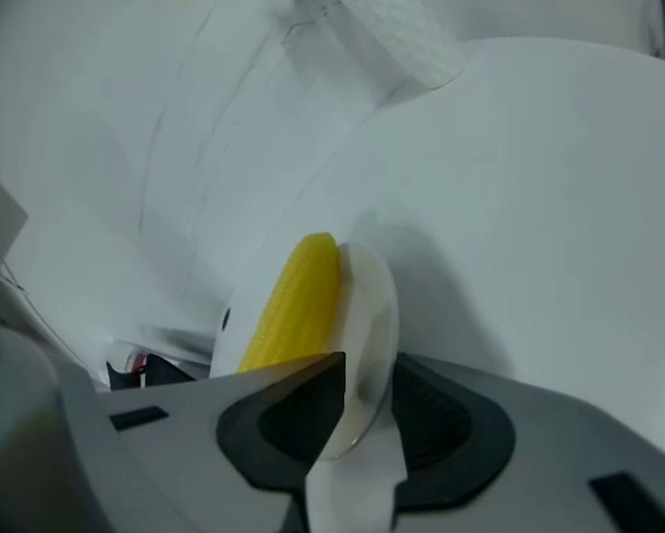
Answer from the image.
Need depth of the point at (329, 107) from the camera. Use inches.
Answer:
It's about 11.6 inches away.
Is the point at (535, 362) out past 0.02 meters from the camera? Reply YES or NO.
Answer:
YES
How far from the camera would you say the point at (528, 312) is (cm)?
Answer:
Depth: 6.2 centimeters.
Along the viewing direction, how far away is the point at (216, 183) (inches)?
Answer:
Its depth is about 15.3 inches.
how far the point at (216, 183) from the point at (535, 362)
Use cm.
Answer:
Roughly 50.1 centimeters.
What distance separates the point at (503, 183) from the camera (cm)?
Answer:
I'd say 8.7 centimeters.
